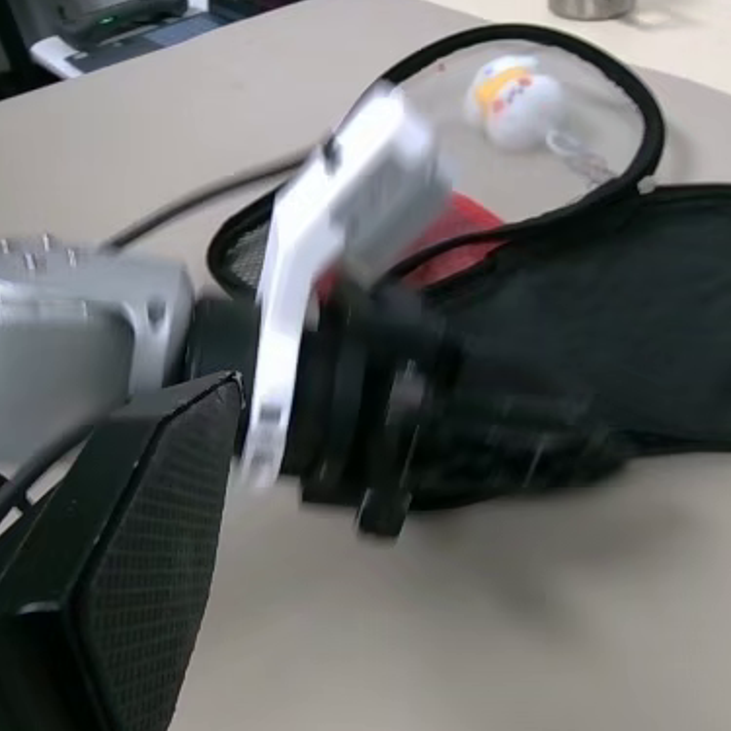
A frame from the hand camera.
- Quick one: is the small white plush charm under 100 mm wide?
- yes
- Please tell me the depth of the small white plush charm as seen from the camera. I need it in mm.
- roughly 480 mm
